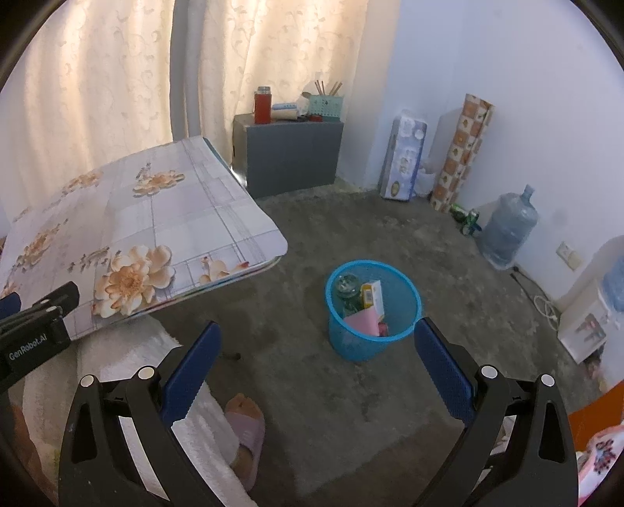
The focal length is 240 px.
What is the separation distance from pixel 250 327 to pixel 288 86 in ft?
4.150

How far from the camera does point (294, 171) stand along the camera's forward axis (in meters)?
1.198

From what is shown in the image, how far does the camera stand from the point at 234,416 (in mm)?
432

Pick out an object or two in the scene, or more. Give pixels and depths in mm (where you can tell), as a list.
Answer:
- green bottle (348, 293): 575 mm
- water jug (507, 230)
- blue mesh trash basket (406, 308)
- yellow-white carton (373, 299): 612 mm
- grey cabinet (289, 156): 1121 mm

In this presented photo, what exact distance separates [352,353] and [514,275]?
110.9cm

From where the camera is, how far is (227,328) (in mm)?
662

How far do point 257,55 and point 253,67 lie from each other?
0.243ft

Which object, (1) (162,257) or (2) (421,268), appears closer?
(1) (162,257)

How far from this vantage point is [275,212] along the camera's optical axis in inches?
43.68

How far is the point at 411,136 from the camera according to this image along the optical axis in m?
1.133

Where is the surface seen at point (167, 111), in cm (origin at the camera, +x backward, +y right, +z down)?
(-83.9, -74.1, -70.5)

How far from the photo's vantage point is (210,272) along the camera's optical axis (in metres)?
0.236

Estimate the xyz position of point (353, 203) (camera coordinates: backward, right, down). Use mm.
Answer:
(-1266, 183, -282)

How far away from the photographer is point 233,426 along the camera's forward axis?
0.404 meters

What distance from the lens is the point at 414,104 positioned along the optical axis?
1117 millimetres

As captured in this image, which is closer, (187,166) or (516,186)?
(187,166)

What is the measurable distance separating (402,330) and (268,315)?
1.310 ft

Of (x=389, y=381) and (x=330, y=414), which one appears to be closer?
(x=330, y=414)
